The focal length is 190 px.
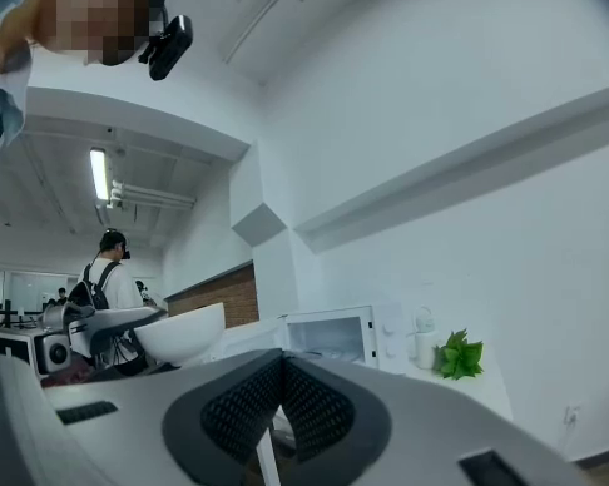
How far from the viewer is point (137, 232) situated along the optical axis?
338.0 centimetres

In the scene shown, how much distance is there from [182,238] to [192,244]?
2.513ft

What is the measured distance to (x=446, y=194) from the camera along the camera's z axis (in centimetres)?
70.2

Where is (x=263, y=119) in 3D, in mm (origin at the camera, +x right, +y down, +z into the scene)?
(-311, -1021, 1390)

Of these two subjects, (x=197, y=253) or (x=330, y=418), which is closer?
(x=330, y=418)

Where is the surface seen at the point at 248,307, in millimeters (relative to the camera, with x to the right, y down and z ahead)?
(-503, 589, 1603)

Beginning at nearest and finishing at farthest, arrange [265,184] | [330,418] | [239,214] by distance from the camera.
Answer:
[330,418], [265,184], [239,214]

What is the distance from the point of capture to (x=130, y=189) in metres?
1.991

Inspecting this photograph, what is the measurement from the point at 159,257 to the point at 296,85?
15.101ft

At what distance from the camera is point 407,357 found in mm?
502

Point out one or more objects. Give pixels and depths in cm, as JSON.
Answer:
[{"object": "bowl", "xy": [181, 333], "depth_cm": 12.5}, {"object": "microwave", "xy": [330, 336], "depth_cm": 85.7}]

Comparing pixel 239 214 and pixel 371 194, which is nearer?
pixel 371 194

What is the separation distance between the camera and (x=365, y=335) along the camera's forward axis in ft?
1.926

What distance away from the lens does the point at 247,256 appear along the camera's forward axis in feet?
4.786

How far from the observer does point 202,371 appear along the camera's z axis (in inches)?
2.62

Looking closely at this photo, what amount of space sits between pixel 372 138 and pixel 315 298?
0.857m

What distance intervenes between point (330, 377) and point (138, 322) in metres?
0.182

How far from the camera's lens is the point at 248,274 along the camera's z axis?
164.3 cm
